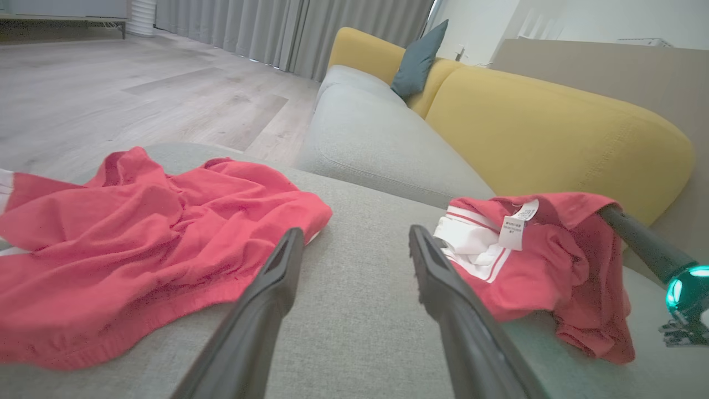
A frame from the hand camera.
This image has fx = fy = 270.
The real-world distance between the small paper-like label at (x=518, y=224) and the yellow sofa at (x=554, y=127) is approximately 0.591 m.
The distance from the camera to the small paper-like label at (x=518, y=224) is 0.289 m.
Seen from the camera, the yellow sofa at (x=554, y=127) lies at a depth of 0.700 m.
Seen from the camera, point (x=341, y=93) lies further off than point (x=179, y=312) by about 1.022 m.
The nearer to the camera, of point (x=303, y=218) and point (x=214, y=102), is point (x=303, y=218).
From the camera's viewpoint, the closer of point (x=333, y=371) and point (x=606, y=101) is point (x=333, y=371).
